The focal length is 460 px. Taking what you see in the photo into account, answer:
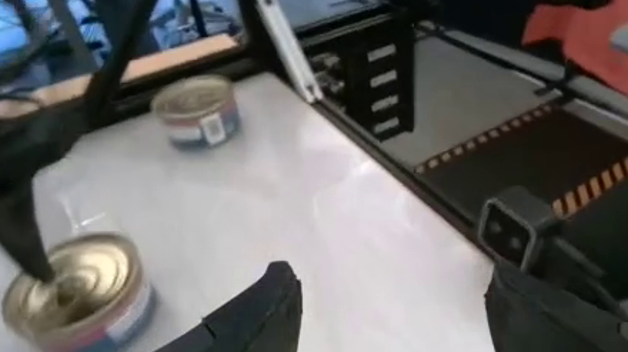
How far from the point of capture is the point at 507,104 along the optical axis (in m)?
2.01

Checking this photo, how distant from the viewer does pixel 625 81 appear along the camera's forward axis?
1.76 meters

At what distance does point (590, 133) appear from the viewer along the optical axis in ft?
5.70

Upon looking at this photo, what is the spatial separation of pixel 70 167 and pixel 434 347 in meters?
0.42

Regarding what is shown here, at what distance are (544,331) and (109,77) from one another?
0.57 metres

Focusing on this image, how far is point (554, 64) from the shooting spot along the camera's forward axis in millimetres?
2149

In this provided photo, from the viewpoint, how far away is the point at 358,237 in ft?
1.21

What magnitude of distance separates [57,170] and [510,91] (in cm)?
201.6

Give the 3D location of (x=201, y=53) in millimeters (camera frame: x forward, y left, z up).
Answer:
(678, 156, 172)

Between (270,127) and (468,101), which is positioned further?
(468,101)

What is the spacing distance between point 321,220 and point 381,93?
394 mm

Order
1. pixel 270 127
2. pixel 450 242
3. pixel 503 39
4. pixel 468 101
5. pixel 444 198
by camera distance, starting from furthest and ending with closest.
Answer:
1. pixel 503 39
2. pixel 468 101
3. pixel 270 127
4. pixel 444 198
5. pixel 450 242

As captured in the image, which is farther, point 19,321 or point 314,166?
point 314,166

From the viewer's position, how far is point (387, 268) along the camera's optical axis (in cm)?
34.1

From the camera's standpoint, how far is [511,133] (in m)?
1.81

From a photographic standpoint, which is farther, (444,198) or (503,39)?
(503,39)

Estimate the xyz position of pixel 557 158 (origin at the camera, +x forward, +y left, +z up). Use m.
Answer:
(1.645, -0.898, 0.064)

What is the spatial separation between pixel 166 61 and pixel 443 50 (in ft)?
7.03

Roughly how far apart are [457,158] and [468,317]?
1.51 metres

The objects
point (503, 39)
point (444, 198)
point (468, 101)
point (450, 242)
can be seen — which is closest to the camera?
point (450, 242)

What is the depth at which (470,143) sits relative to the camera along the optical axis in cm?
179.1

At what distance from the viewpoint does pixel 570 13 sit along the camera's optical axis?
1.90 metres

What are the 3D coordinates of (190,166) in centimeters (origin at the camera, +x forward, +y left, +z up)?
(48.3, 12.4, 0.9)
